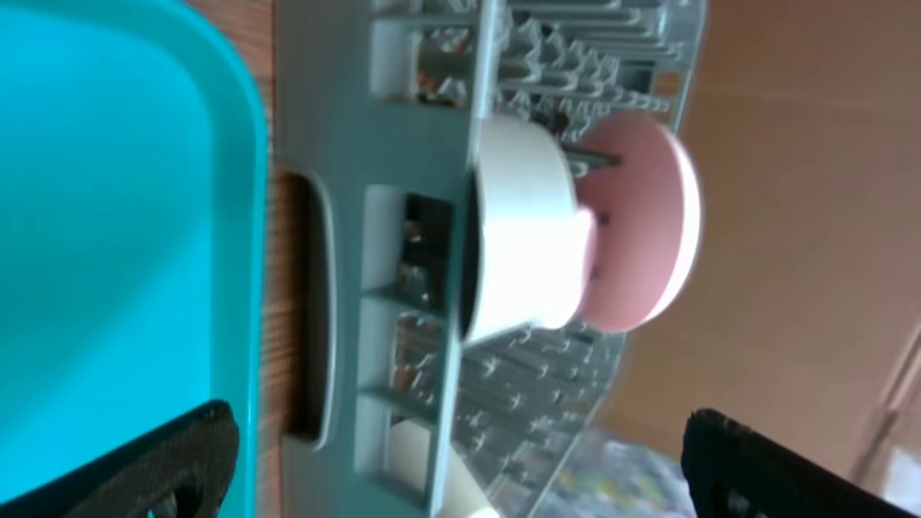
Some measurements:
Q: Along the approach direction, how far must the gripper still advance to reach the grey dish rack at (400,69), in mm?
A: Around 118 millimetres.
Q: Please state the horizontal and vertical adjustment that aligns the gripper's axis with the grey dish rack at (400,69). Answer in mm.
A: The gripper should go 22 millimetres to the left and 59 millimetres up.
